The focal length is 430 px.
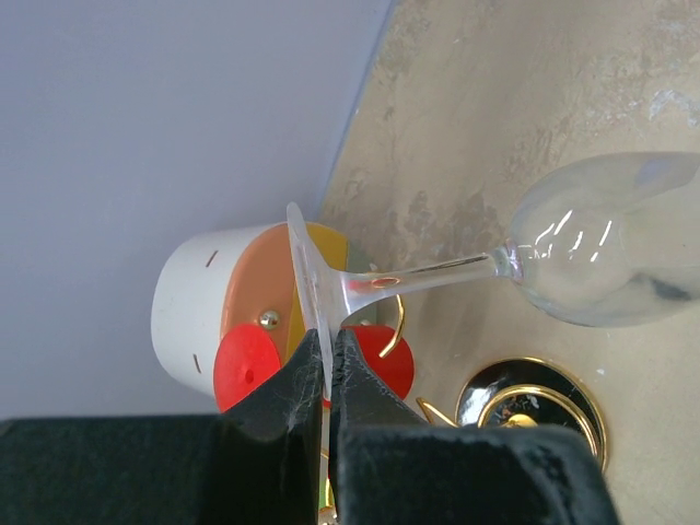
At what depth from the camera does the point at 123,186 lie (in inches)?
20.80

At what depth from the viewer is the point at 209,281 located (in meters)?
0.448

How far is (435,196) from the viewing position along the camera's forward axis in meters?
0.581

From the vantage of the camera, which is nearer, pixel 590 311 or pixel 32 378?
pixel 590 311

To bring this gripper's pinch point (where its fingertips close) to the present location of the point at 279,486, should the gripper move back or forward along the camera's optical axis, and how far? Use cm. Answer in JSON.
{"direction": "back", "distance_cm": 9.6}

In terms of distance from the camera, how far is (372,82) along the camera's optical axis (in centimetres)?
68.9

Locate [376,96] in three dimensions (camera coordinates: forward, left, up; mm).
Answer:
(679, -34, 271)

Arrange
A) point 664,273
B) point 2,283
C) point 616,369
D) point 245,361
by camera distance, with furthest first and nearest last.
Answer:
point 2,283
point 616,369
point 245,361
point 664,273

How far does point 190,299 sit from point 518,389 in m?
0.368

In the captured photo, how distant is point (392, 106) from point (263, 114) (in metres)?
0.196

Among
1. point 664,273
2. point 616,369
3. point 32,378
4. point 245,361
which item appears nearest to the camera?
point 664,273

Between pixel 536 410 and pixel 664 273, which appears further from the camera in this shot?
pixel 536 410

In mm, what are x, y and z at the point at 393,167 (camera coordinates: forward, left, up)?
(635, -56, 147)

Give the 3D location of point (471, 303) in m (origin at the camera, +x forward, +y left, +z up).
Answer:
(0.526, -0.144, -0.046)

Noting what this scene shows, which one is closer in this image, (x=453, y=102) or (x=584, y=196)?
(x=584, y=196)

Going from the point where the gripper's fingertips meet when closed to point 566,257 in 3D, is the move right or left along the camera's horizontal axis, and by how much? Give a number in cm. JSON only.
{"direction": "right", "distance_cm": 8.2}

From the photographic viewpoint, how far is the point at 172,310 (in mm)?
489

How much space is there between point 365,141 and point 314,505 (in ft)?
2.135

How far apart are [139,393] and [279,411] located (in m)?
0.654

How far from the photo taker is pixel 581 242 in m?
0.146

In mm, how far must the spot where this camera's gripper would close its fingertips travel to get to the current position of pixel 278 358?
143

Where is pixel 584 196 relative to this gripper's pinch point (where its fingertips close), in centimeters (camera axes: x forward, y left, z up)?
(0.1, -8.9, 5.0)

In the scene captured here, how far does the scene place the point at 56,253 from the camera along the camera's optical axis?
1.646 ft

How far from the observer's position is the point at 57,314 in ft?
1.717

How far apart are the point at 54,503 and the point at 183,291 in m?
0.482

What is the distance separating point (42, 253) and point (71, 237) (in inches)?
1.36

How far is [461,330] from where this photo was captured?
0.529m
